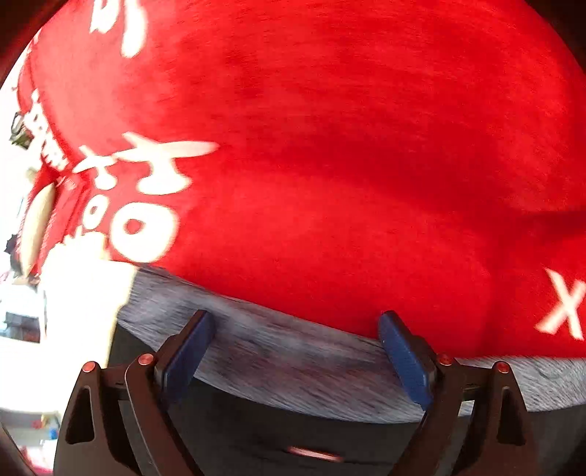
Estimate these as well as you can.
| true distance point x=381, y=197 to point x=115, y=232 (cm) | 25.9 |
| closest to lens, point x=381, y=197 or point x=296, y=346 | point x=296, y=346 |
| estimated depth of point x=135, y=317 (cm) | 12.0 |
| camera depth of point x=115, y=232 (cm) | 19.2 |
| Euclidean distance point x=140, y=302 to point x=296, y=346 (cm) | 10.7 |
